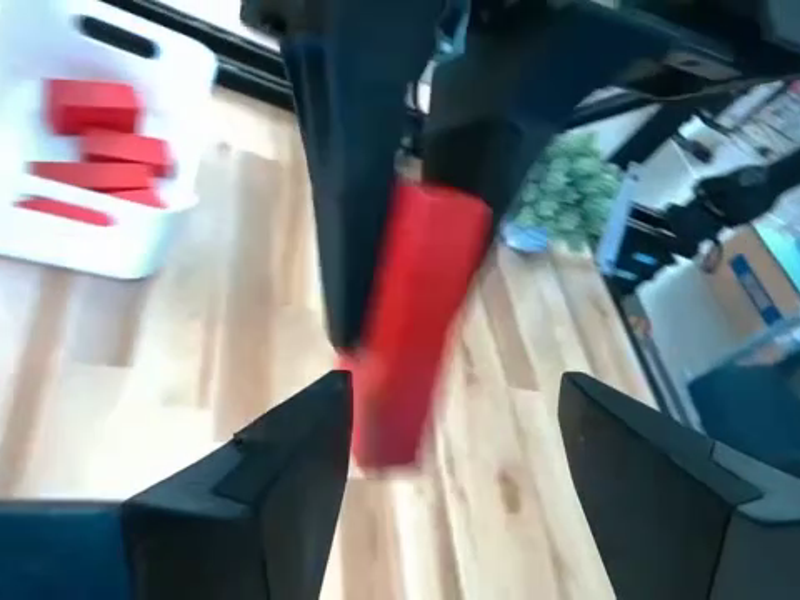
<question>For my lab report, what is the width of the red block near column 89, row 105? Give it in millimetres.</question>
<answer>37 millimetres</answer>
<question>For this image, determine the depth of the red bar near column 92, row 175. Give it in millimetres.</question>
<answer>386 millimetres</answer>
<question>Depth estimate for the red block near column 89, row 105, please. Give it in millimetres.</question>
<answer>402 millimetres</answer>
